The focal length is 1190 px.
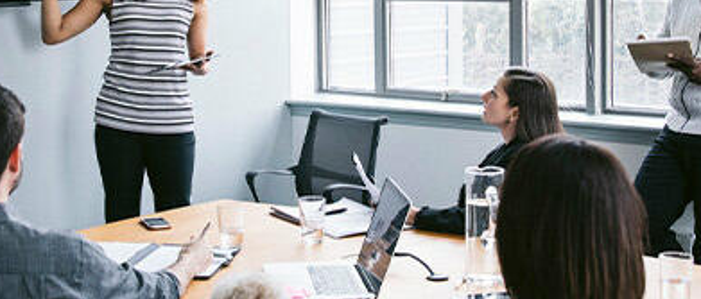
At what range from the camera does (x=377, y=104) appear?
5.41 meters

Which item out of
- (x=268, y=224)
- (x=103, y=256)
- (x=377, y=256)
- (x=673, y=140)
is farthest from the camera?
(x=673, y=140)

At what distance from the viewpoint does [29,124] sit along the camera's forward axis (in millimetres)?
4526

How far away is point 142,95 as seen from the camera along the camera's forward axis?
13.9ft

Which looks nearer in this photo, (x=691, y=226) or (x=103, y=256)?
(x=103, y=256)

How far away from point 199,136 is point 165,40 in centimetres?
95

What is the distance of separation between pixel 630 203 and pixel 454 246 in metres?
1.47

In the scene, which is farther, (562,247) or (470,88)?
(470,88)

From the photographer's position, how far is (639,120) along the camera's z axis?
15.2 feet

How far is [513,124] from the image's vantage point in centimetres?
320

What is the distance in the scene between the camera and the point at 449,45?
5406mm

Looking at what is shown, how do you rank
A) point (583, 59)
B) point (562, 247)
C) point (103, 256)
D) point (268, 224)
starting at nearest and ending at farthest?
1. point (562, 247)
2. point (103, 256)
3. point (268, 224)
4. point (583, 59)

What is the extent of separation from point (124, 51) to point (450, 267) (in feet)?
6.22

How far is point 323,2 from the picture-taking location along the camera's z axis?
5807 mm

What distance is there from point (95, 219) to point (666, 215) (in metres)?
2.22

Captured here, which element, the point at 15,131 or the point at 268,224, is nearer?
the point at 15,131

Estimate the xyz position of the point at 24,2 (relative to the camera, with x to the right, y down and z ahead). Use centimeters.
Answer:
(-117, -53, 436)

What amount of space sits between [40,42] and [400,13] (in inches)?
69.5

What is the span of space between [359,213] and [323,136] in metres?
1.21

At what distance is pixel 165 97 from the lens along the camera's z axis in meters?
4.28

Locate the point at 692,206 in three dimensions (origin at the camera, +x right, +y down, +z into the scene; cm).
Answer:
(124, 21, 426)

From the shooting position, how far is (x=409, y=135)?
5244 millimetres

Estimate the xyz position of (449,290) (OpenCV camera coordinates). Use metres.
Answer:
(0.22, 0.31, 2.62)
